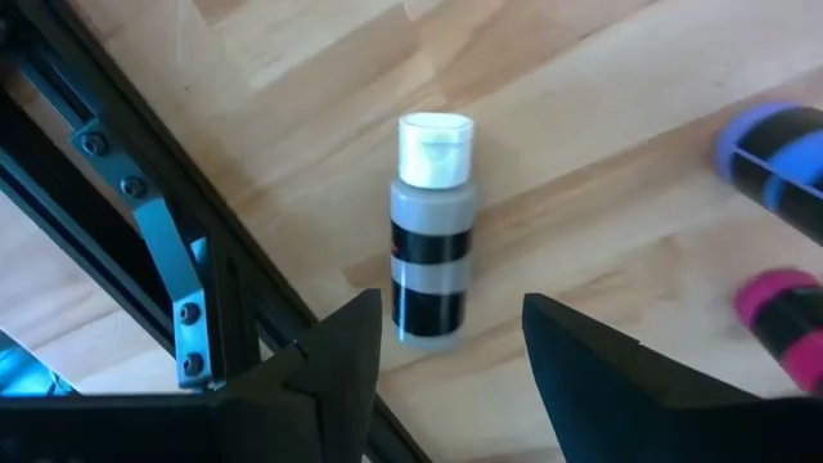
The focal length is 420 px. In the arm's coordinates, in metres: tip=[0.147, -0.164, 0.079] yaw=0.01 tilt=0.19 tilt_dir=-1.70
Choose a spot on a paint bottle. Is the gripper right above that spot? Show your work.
Paint bottle: at (432, 187)
Spot straight below the gripper: (447, 224)
Gap right in the picture ≈ -0.005 m
Gap up in the picture ≈ 0.012 m
Picture right, in the arm's axes = (cos(yaw), sin(yaw)) = (cos(0.01), sin(0.01)) = (1.000, 0.010)
Picture up, in the arm's axes = (-sin(yaw), cos(yaw)) = (-0.010, 1.000)
Move = gap right * picture right + gap up * picture up = -0.005 * (1.000, 0.010) + 0.012 * (-0.010, 1.000) = (-0.005, 0.012) m
Goal = tip + move = (0.147, -0.164) + (-0.005, 0.012) = (0.142, -0.152) m
Length of the move = sqrt((-0.005)^2 + 0.012^2) = 0.013 m
Lined up (within 0.02 m)? 0.013 < 0.02, so yes
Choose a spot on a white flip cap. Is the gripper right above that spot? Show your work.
White flip cap: at (435, 134)
Spot straight below the gripper: (447, 224)
Gap right in the picture ≈ -0.005 m
Gap up in the picture ≈ 0.030 m
Picture right, in the arm's axes = (cos(yaw), sin(yaw)) = (cos(0.01), sin(0.01)) = (1.000, 0.010)
Picture up, in the arm's axes = (-sin(yaw), cos(yaw)) = (-0.010, 1.000)
Move = gap right * picture right + gap up * picture up = -0.005 * (1.000, 0.010) + 0.030 * (-0.010, 1.000) = (-0.005, 0.030) m
Goal = tip + move = (0.147, -0.164) + (-0.005, 0.030) = (0.142, -0.134) m
Length of the move = sqrt((-0.005)^2 + 0.030^2) = 0.030 m
Lined up (within 0.02 m)? 0.030 >= 0.02, so no
